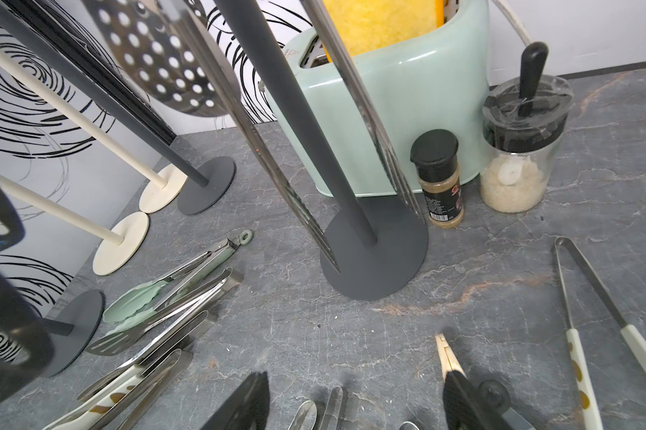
I'm wondering whether the spice jar at <434, 148> is less wide than 0.07m.
yes
Quick one: depth of the spice jar at <434, 148>?
0.230m
